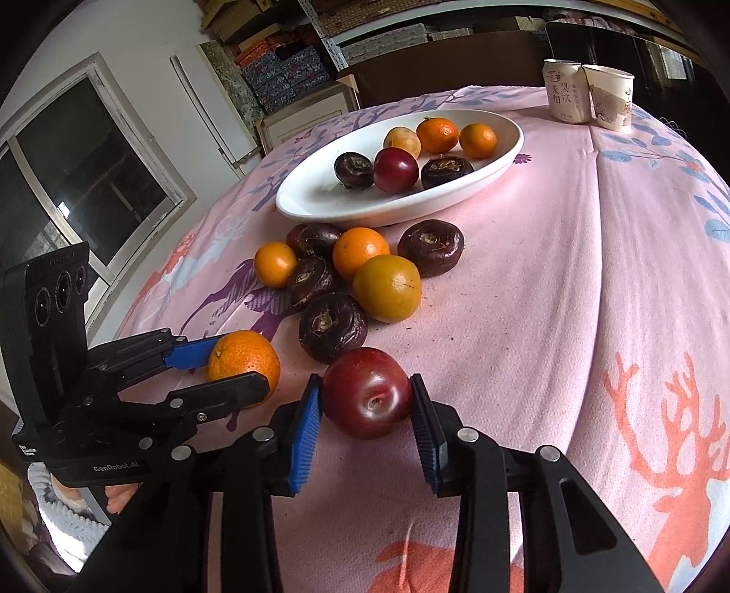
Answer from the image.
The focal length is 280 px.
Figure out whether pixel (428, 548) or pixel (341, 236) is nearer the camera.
pixel (428, 548)

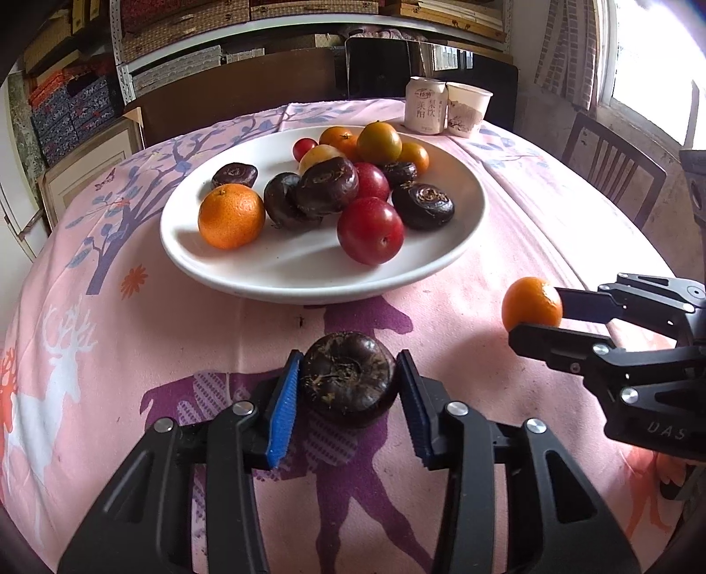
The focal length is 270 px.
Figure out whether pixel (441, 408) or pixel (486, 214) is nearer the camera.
pixel (441, 408)

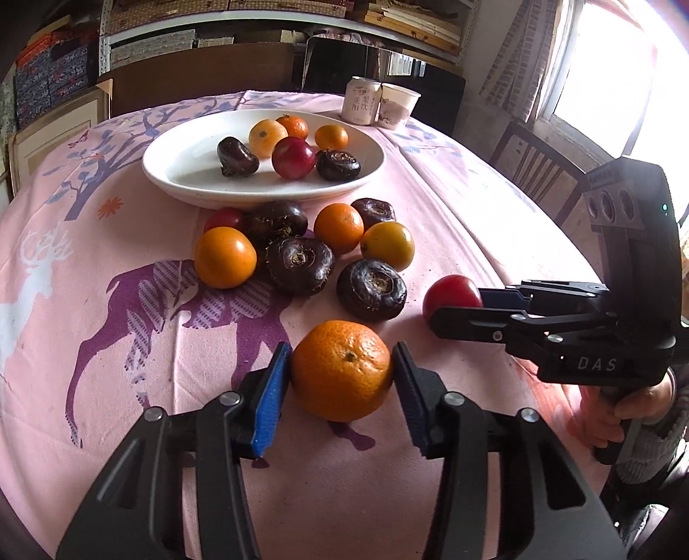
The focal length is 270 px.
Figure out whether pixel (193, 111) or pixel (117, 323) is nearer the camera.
pixel (117, 323)

